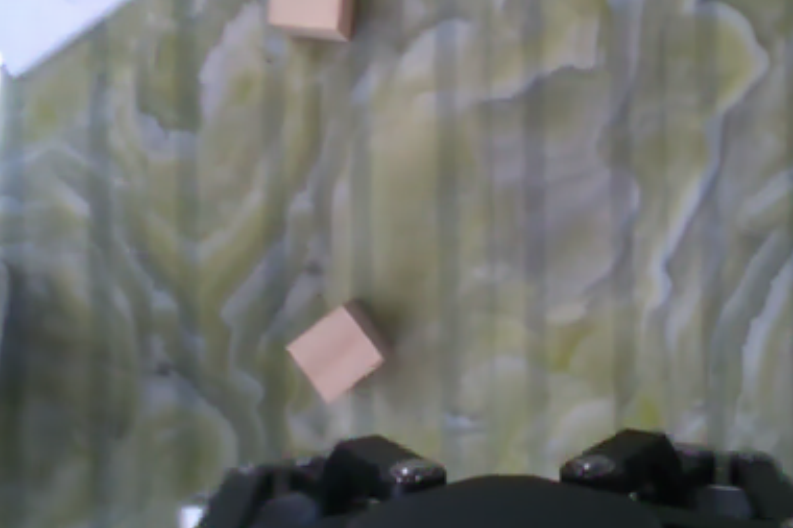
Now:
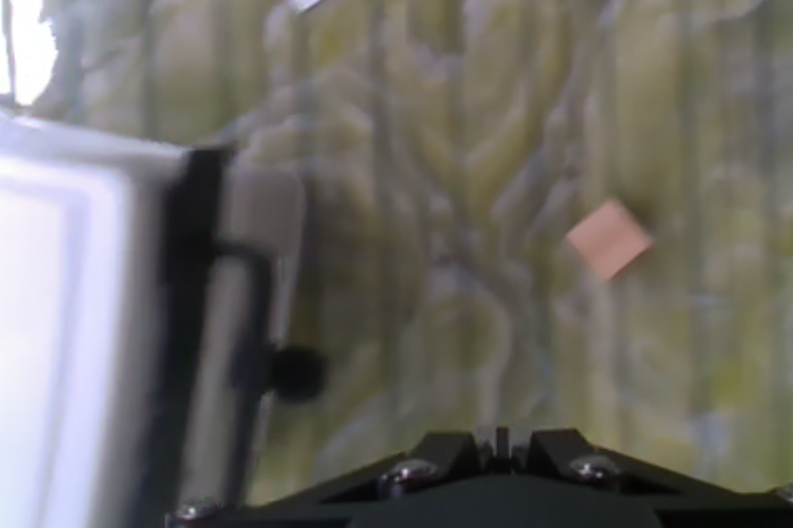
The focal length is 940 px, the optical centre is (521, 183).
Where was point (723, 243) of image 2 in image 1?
[482, 352]
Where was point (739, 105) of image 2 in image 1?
[504, 196]
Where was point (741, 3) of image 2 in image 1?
[510, 82]
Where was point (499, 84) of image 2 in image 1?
[236, 165]
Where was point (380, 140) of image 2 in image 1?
[98, 226]
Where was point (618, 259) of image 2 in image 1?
[347, 373]
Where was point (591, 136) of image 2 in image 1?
[338, 227]
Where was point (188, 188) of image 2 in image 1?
out of view
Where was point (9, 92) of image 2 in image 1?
out of view
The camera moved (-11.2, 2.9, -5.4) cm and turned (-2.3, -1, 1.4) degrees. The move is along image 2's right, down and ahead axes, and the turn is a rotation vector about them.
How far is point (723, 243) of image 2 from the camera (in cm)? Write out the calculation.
Same point in image 1: (482, 352)
Lens distortion: small
Without the rotation = (482, 352) rotated by (2.3, 1, -1.4) degrees = (502, 314)
Parallax in x = 502 - 723 = -221 px
Pixels from centre = 502 - 521 = -19 px
Depth = (focal length × move right - pixels from centre × move ahead) / parallax = (940 × (-11.2) - (-19) × (-5.4)) / (-221) = (-10528 - 102.6) / (-221) = -10630.6 / (-221) = 48.1 cm
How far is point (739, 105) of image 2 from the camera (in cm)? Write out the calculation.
Same point in image 1: (504, 196)
Lens distortion: small
Without the rotation = (504, 196) rotated by (2.3, 1, -1.4) degrees = (520, 158)
Parallax in x = 520 - 739 = -219 px
Pixels from centre = 520 - 521 = -1 px
Depth = (focal length × move right - pixels from centre × move ahead) / parallax = (940 × (-11.2) - (-1) × (-5.4)) / (-219) = (-10528 - 5.4) / (-219) = -10533.4 / (-219) = 48.1 cm
